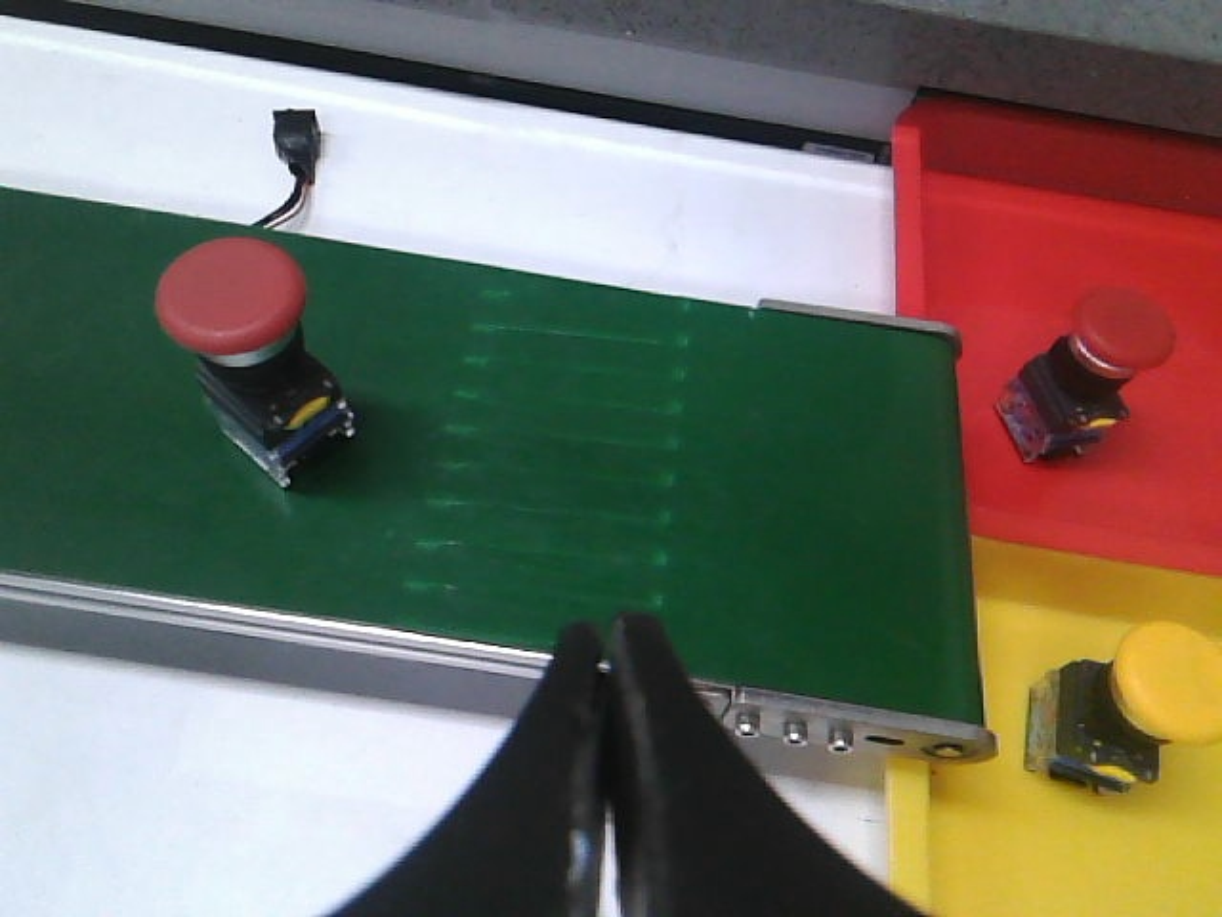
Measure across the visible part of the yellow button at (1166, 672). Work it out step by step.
True size: about 3.6 cm
Opposite edges: (1166, 621), (1166, 738)
Size in the image = 738 - 621 = 117 px
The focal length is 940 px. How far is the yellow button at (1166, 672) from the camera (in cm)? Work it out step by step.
Depth = focal length * true size / size in the image = 940 * 3.6 / 117 = 28.9 cm
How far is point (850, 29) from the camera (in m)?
0.440
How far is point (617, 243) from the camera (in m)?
0.464
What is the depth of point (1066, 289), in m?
0.471
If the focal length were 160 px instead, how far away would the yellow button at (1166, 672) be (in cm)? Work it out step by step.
Depth = focal length * true size / size in the image = 160 * 3.6 / 117 = 4.9 cm
